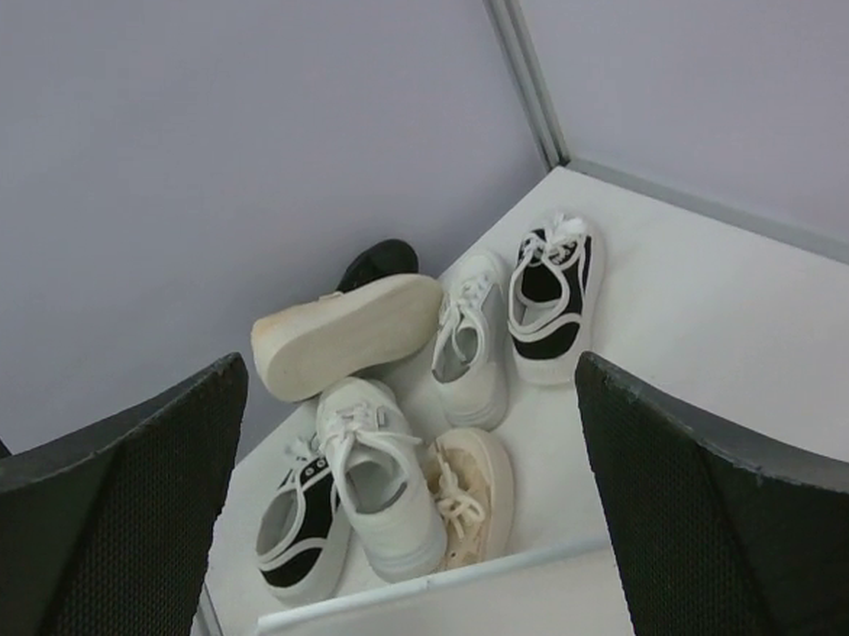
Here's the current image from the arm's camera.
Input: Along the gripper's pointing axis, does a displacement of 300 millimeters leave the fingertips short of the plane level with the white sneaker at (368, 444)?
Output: No.
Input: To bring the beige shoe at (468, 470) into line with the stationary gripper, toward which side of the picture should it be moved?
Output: Left.
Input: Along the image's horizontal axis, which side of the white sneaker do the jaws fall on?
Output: Right.
